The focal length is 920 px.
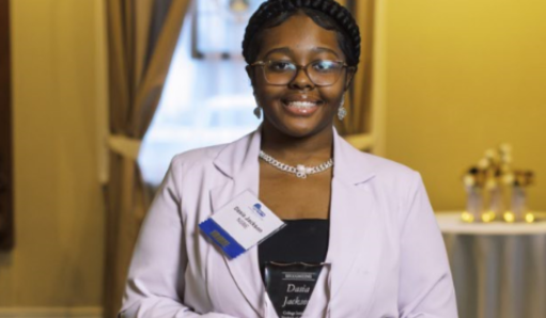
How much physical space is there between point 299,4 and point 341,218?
1.48 ft

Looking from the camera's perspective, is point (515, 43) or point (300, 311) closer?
point (300, 311)

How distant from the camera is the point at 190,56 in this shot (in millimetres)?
5768

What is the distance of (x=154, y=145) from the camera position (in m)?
5.79

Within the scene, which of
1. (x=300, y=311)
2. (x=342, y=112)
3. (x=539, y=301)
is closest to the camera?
(x=300, y=311)

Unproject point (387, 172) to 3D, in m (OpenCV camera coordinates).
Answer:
(0.25, 0.03, 2.00)

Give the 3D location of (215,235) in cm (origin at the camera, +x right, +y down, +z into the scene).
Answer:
(-12, 15, 187)

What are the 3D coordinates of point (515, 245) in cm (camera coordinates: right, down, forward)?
(125, 45, 474)

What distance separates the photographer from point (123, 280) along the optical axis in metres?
5.71

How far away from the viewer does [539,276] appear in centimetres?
475

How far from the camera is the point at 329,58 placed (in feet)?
6.27

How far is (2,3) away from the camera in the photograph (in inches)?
232

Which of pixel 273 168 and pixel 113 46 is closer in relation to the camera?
pixel 273 168

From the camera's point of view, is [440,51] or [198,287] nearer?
[198,287]

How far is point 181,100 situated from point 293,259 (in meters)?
4.05

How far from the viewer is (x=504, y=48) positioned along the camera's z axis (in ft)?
19.3

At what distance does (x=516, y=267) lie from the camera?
15.5ft

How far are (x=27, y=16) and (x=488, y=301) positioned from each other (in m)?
3.39

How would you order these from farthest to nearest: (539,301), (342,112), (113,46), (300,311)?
(113,46)
(539,301)
(342,112)
(300,311)

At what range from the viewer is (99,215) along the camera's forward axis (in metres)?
6.01

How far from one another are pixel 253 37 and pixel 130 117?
3.88m

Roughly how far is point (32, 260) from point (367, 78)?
8.10 feet

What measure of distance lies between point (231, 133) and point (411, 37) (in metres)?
1.30
